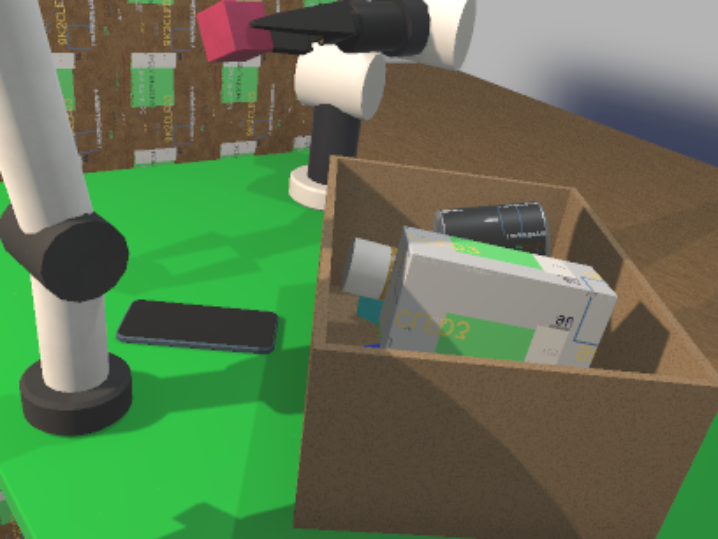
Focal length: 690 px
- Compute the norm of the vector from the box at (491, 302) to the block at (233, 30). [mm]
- The distance is about 406 millimetres.
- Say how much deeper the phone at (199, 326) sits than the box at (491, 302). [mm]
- The phone at (199, 326) is farther by 238 millimetres.
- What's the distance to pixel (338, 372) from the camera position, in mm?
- It's 466 millimetres away.
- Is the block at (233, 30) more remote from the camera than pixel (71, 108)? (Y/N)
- N
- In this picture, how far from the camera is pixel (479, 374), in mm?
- Roughly 468 millimetres.
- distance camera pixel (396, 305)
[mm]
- Depth: 516 millimetres.
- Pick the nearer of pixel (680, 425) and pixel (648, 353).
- Going with pixel (680, 425).
